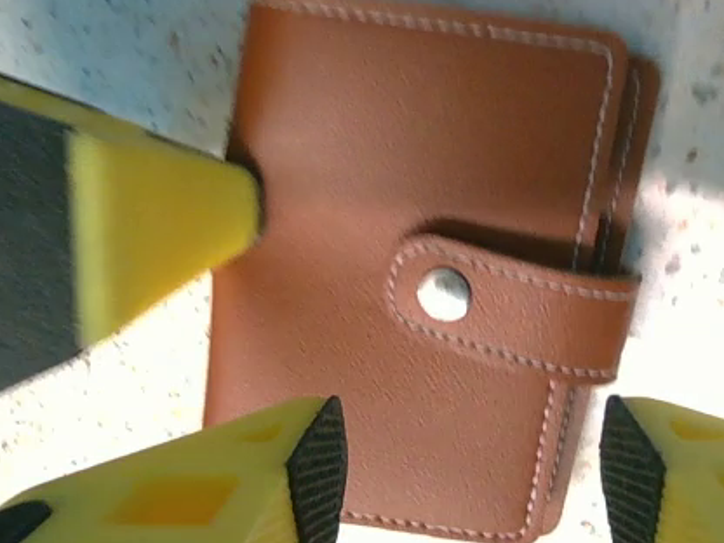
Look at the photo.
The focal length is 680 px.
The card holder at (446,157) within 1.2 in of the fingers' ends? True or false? False.
